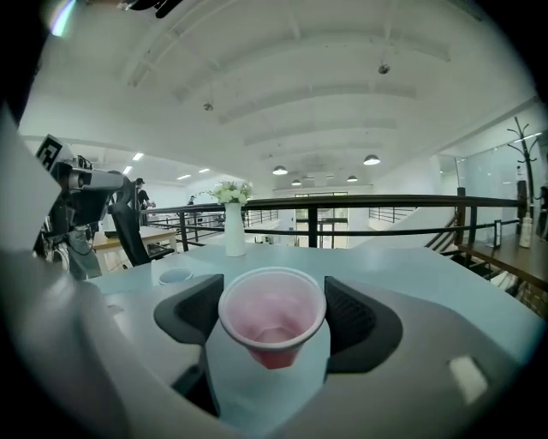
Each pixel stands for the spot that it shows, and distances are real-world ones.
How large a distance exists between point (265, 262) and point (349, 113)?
4.526 metres

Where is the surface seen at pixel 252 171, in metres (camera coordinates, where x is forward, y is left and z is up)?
(5.876, 1.072, 2.036)

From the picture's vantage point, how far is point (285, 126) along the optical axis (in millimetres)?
3817

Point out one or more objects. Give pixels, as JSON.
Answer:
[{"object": "pink cup", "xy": [274, 330]}]

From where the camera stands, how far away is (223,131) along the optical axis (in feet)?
12.168

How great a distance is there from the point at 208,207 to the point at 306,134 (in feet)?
14.567

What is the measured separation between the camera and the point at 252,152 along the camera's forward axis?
17.397ft

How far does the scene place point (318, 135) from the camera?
4.107m

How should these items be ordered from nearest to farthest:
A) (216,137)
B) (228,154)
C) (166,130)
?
(166,130) → (216,137) → (228,154)

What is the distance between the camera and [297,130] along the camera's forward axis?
402.4cm

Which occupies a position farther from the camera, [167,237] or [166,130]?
[166,130]

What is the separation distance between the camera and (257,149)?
5198 mm

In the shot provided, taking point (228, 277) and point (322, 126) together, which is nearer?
point (228, 277)

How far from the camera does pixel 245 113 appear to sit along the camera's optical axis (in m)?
3.098

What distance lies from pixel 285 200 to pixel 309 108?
3627mm

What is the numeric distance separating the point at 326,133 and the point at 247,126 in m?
2.704

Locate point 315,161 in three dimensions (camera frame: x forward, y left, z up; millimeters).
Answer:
(5779, -1923, 2553)

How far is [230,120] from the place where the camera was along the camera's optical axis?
11.202ft
